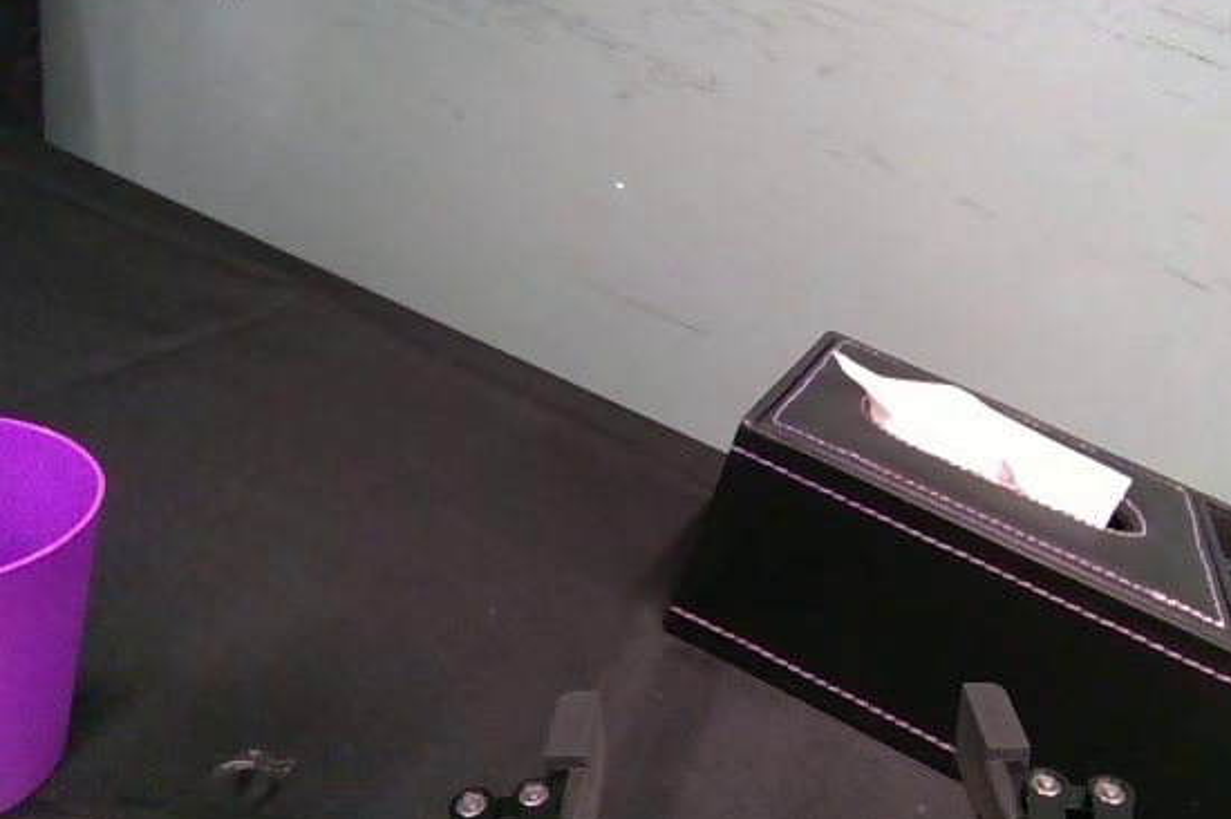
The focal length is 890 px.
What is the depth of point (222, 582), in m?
0.292
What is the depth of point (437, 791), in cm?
25.2
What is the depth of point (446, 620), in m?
0.310
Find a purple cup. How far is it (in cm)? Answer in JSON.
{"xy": [34, 598], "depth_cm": 18.0}
